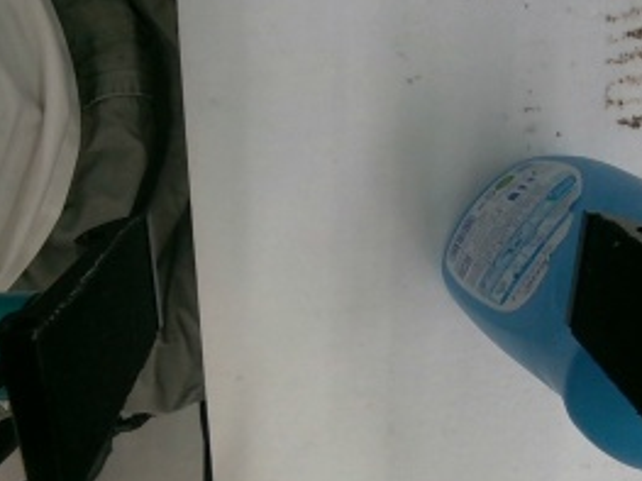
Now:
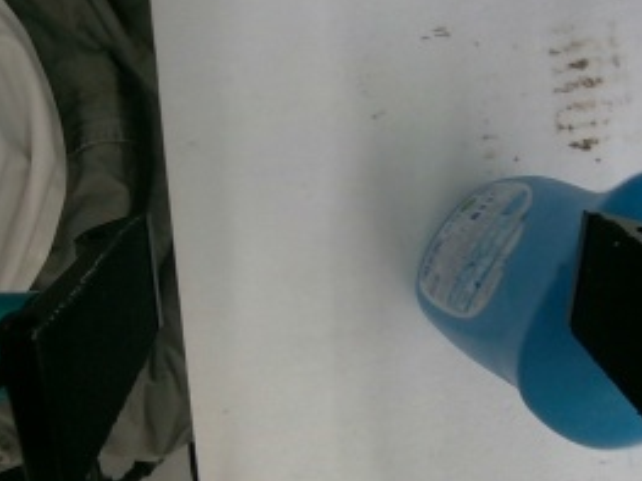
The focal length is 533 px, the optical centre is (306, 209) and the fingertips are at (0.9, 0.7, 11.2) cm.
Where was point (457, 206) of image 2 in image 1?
[492, 182]
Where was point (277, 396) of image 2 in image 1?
[291, 365]
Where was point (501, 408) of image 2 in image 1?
[519, 390]
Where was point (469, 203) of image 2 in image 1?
[506, 181]
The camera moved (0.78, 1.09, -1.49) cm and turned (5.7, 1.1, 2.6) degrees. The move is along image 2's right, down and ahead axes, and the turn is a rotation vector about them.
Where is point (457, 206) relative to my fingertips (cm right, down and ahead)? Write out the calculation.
Same point in image 1: (492, 182)
Lens distortion: small
With the camera's turn undone = (492, 182) rotated by (-5.7, -1.1, -2.6) degrees = (480, 227)
Parallax in x = 480 - 457 = 23 px
Pixels from centre = 480 - 306 = 174 px
Depth = (focal length · move right - pixels from centre · move ahead) / parallax = (533 · 0.78 - 174 · (-1.49)) / 23 = (415.74 - (-259.26)) / 23 = 675 / 23 = 29.3 cm
Right of the camera = (x - centre x) · depth / focal length = (457 - 306) · 29.3 / 533 = 8.3 cm
Down from the camera = (y - centre y) · depth / focal length = (206 - 209) · 29.3 / 533 = -0.2 cm
Offset = (right, down, depth) - fingertips = (8.3, -0.2, 29.3) - (0.9, 0.7, 11.2) = (7.4, -0.9, 18.1) cm
Between the fingers? no
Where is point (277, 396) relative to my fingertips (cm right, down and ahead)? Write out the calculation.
Same point in image 1: (291, 365)
Lens distortion: small
With the camera's turn undone = (291, 365) rotated by (-5.7, -1.1, -2.6) degrees = (289, 425)
Parallax in y = 425 - 396 = 29 px
Pixels from centre = 425 - 209 = 216 px
Depth = (focal length · move down - pixels from centre · move ahead) / parallax = (533 · 1.09 - 216 · (-1.49)) / 29 = (580.97 - (-321.84)) / 29 = 902.81 / 29 = 31.1 cm
Right of the camera = (x - centre x) · depth / focal length = (277 - 306) · 31.1 / 533 = -1.7 cm
Down from the camera = (y - centre y) · depth / focal length = (396 - 209) · 31.1 / 533 = 10.9 cm
Offset = (right, down, depth) - fingertips = (-1.7, 10.9, 31.1) - (0.9, 0.7, 11.2) = (-2.6, 10.2, 19.9) cm
Between the fingers? no
